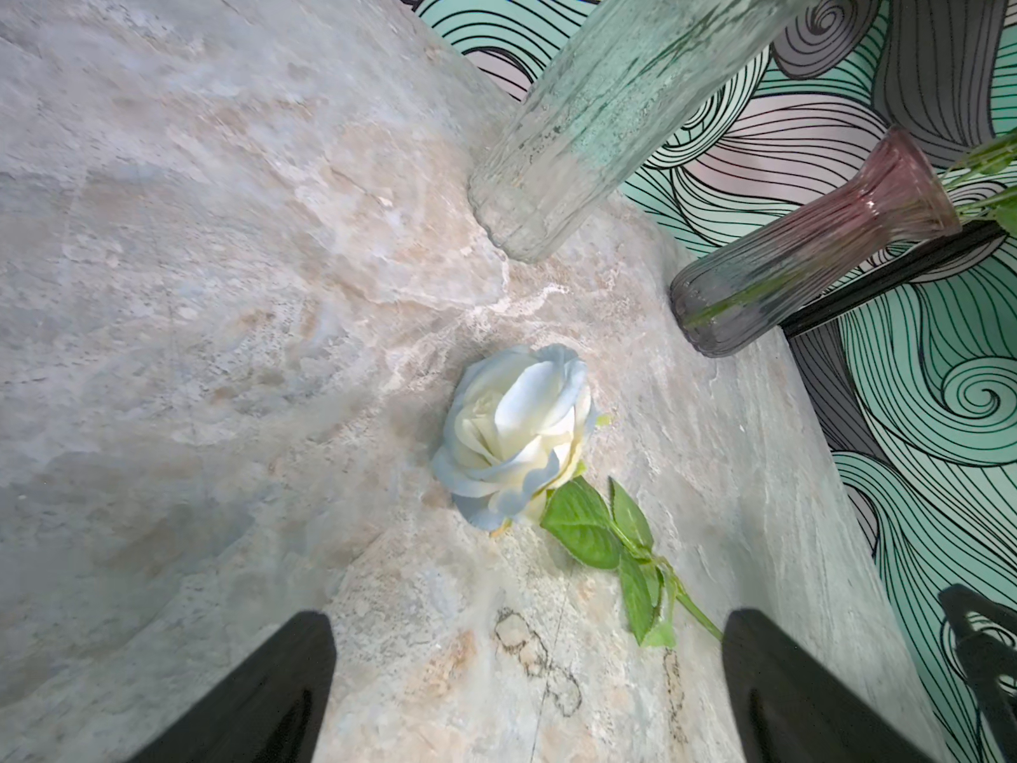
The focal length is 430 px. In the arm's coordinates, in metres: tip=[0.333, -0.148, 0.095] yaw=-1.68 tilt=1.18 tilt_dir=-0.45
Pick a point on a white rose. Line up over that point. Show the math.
White rose: pixel (520, 419)
Going straight down, the gripper lands at: (368, 657)
Offset right in the image ~ 0.028 m
Offset up in the image ~ 0.080 m
Image right, in the arm's axes = (cos(yaw), sin(yaw)) = (cos(-1.68), sin(-1.68)) = (-0.109, -0.994)
Image up, in the arm's axes = (-sin(yaw), cos(yaw)) = (0.994, -0.109)
Move = offset right * image right + offset up * image up = 0.028 * (-0.109, -0.994) + 0.080 * (0.994, -0.109) = (0.076, -0.037) m
New position = tip + move = (0.333, -0.148) + (0.076, -0.037) = (0.409, -0.185) m
Distance to move = sqrt(0.076**2 + (-0.037)**2) = 0.085 m
Lined up already (within 0.02 m)? 0.085 >= 0.02, so no
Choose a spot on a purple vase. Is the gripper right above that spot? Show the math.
Purple vase: pixel (740, 290)
Going straight down, the gripper lands at: (368, 657)
Offset right in the image ~ 0.287 m
Offset up in the image ~ 0.301 m
Image right, in the arm's axes = (cos(yaw), sin(yaw)) = (cos(-1.68), sin(-1.68)) = (-0.109, -0.994)
Image up, in the arm's axes = (-sin(yaw), cos(yaw)) = (0.994, -0.109)
Move = offset right * image right + offset up * image up = 0.287 * (-0.109, -0.994) + 0.301 * (0.994, -0.109) = (0.268, -0.318) m
New position = tip + move = (0.333, -0.148) + (0.268, -0.318) = (0.601, -0.466) m
Distance to move = sqrt(0.268**2 + (-0.318)**2) = 0.416 m
Lined up (within 0.02 m)? 0.416 >= 0.02, so no
